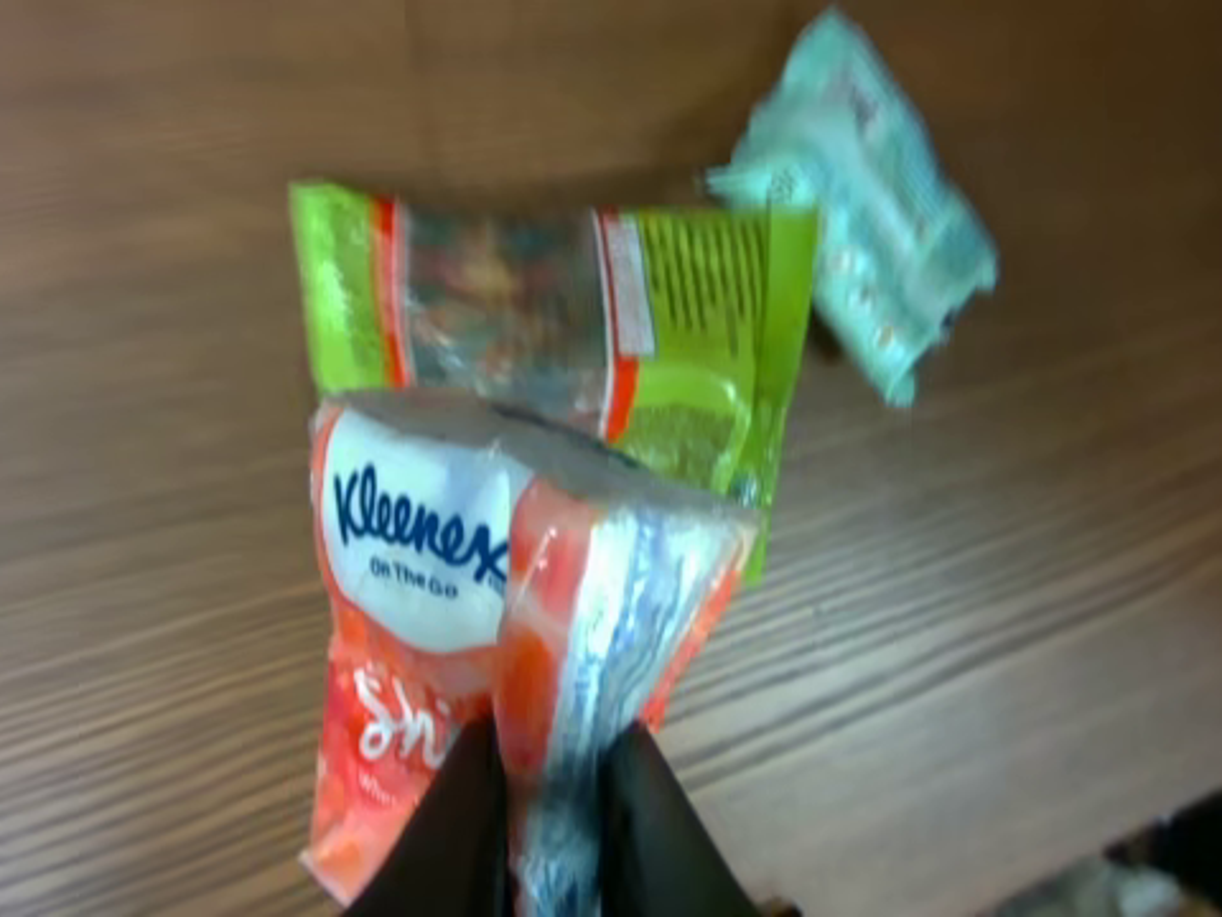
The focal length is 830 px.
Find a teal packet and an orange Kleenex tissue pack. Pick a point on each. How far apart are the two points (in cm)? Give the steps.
Teal packet: pixel (861, 189), depth ≈ 30.0 cm
Orange Kleenex tissue pack: pixel (454, 574), depth ≈ 8.8 cm
Gap across the image ≈ 16.3 cm
Depth gap = 30.0 - 8.8 = 21.2 cm
Total distance = √(gap across the image² + depth gap²) = √(16.3² + 21.2²) = 26.7 cm
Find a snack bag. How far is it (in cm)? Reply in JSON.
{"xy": [546, 322], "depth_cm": 26.4}
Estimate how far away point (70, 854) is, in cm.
28.5
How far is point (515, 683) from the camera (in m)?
0.08
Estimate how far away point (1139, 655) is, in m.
0.44
